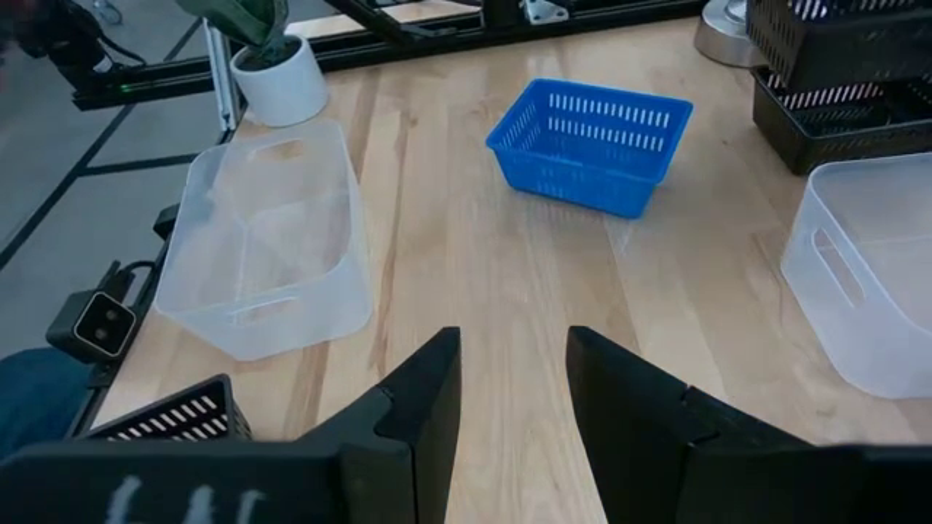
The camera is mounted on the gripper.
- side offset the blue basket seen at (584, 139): Right by 10.7 centimetres.
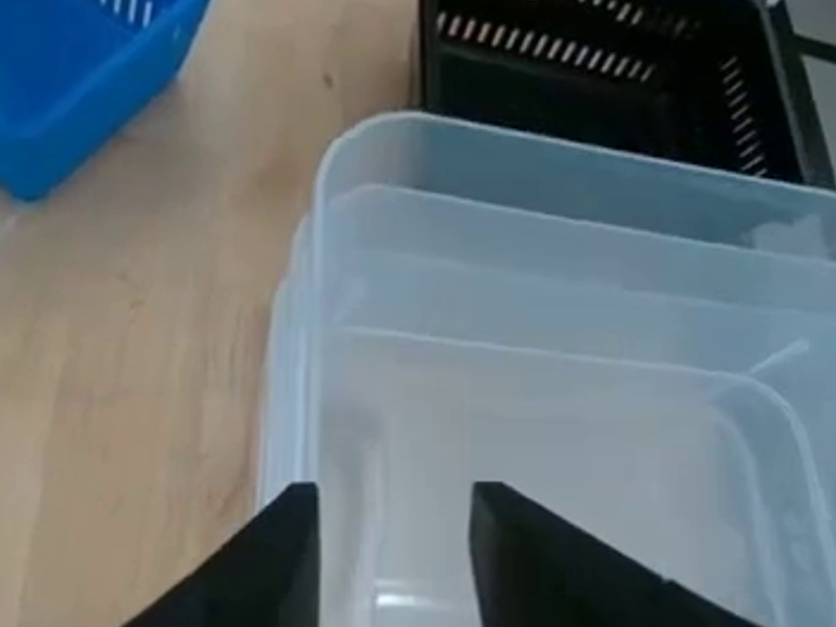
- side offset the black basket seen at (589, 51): Right by 11.1 centimetres.
